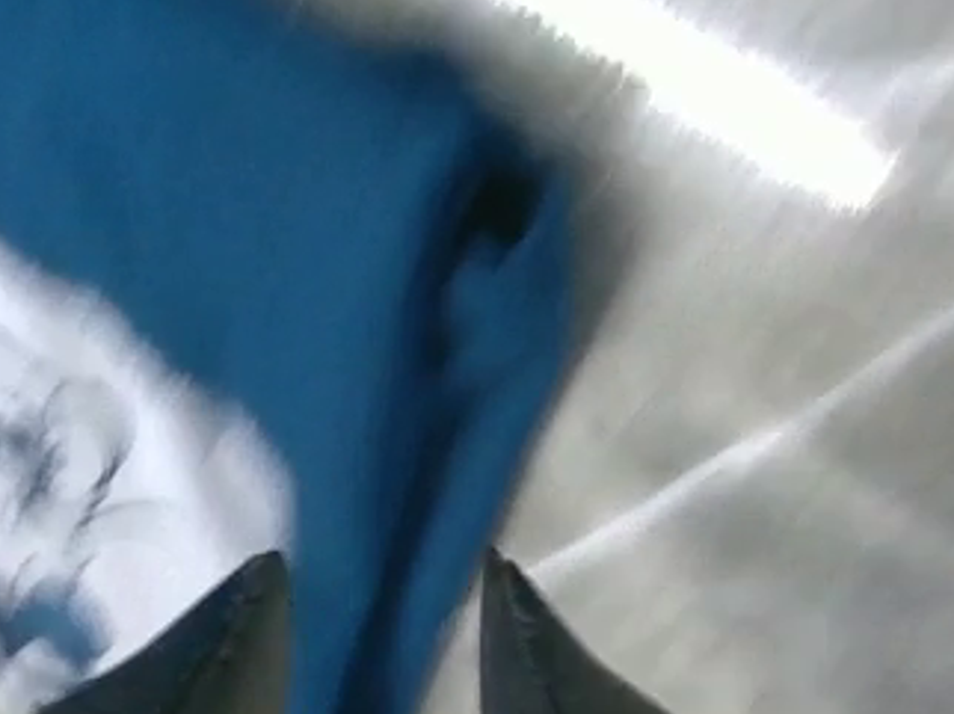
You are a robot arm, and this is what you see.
Please estimate the fingertips' distance from the blue cloth at x=294, y=205. (in cm) Tell me briefly.

My estimate: 7.5 centimetres.

